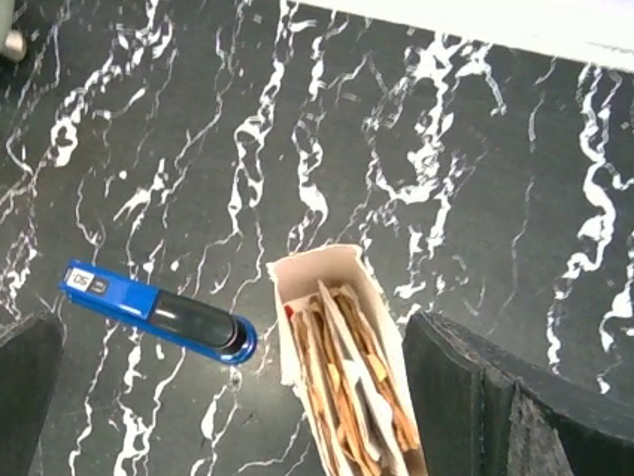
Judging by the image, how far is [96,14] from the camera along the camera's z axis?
0.517 meters

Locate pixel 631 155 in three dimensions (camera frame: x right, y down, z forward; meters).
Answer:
(0.248, -0.065, 0.489)

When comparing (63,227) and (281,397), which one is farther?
(63,227)

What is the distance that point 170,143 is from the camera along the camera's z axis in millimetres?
484

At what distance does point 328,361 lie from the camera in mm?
335

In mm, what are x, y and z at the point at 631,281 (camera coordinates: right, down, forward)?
(236, 33, 461)

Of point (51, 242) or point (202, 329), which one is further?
point (51, 242)

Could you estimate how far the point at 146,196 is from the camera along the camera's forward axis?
18.56 inches

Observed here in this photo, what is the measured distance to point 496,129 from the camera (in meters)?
0.493

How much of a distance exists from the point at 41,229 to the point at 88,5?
21.3cm

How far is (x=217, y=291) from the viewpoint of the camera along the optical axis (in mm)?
452

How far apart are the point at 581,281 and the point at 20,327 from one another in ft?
1.410

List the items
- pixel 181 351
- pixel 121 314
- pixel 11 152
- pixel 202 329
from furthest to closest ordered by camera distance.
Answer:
pixel 11 152 → pixel 181 351 → pixel 121 314 → pixel 202 329

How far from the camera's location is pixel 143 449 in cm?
41.8

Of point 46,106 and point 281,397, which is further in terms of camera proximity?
point 46,106

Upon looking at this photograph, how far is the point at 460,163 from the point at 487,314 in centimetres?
12.2

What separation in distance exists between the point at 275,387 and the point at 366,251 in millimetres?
125

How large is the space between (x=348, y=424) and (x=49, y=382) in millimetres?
212

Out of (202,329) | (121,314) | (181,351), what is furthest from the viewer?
(181,351)

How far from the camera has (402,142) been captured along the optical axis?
48.8 cm

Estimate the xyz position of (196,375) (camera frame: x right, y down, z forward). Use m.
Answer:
(-0.091, 0.104, 0.434)

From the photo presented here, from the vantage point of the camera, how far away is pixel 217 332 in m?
0.385

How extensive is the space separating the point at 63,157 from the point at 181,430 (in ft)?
0.806
